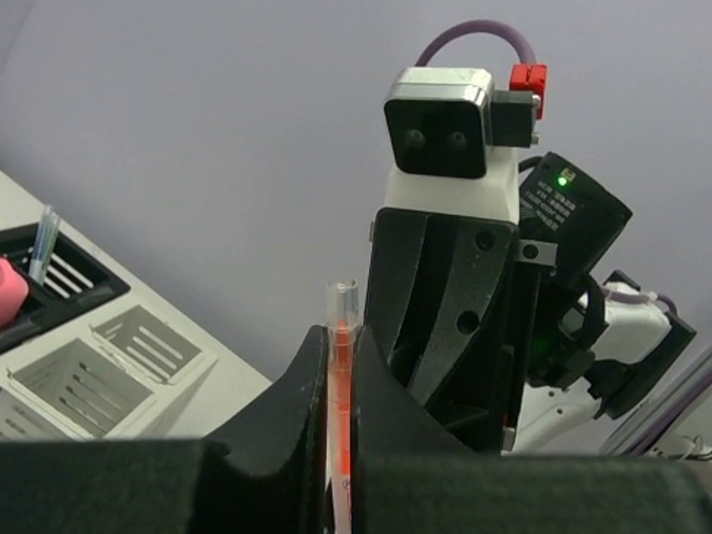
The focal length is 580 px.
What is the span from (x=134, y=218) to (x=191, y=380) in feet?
1.445

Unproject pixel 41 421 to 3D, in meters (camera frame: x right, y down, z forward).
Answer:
(-0.207, 0.102, 0.379)

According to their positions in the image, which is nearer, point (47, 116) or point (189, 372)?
point (189, 372)

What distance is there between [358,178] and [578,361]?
0.492 metres

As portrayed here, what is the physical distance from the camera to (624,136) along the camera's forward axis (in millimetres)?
700

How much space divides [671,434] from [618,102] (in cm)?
46.2

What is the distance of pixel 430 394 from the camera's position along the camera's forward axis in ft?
0.642

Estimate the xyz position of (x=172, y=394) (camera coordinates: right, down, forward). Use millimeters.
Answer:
(-149, 104, 469)

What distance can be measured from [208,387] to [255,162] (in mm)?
312

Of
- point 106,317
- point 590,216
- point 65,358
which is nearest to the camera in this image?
point 590,216

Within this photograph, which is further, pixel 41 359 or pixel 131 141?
pixel 131 141

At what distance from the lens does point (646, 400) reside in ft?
2.462

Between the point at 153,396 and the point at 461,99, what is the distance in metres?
0.350

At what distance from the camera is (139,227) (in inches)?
33.90

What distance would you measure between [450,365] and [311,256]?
24.71 inches

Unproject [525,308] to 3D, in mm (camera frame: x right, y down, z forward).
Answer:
(70, 17, 235)

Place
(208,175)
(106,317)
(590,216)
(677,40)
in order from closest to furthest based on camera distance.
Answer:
1. (590,216)
2. (106,317)
3. (677,40)
4. (208,175)

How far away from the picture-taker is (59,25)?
0.828 m

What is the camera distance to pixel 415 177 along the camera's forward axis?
25.4 cm

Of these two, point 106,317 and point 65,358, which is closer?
point 65,358

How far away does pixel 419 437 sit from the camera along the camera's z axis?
80 mm

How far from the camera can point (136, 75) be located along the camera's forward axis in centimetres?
81.9

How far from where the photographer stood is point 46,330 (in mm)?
445
